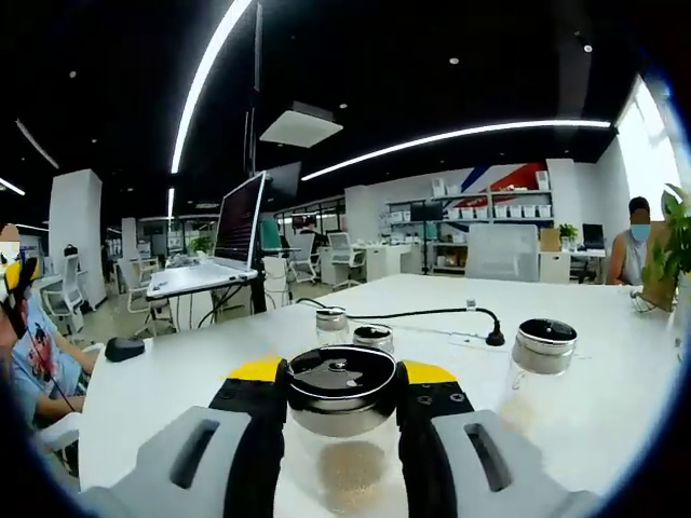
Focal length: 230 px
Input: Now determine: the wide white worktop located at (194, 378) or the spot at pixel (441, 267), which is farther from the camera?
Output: My answer is the spot at pixel (441, 267).
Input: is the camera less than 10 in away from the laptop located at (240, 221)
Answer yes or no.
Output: No.
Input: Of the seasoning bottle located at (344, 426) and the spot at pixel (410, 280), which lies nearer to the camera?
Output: The seasoning bottle located at (344, 426), it seems.
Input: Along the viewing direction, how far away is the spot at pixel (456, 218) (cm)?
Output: It's about 460.0 cm away.
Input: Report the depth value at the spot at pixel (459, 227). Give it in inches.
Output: About 183.5 in.
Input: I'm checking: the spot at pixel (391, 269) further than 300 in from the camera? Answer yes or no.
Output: No.
